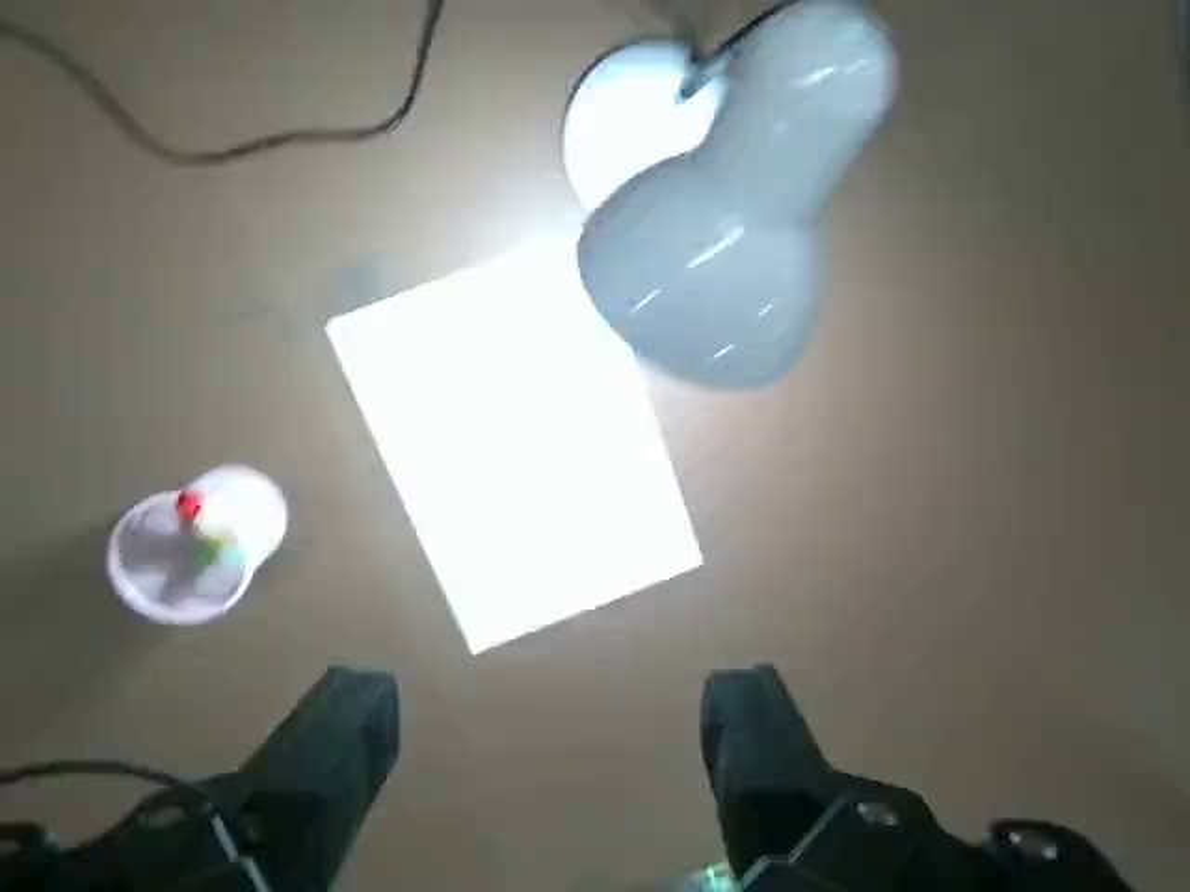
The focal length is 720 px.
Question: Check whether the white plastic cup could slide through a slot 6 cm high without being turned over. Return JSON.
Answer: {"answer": false}

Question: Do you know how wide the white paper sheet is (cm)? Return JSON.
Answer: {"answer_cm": 21.8}

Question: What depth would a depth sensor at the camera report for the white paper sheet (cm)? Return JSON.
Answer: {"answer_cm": 58.8}

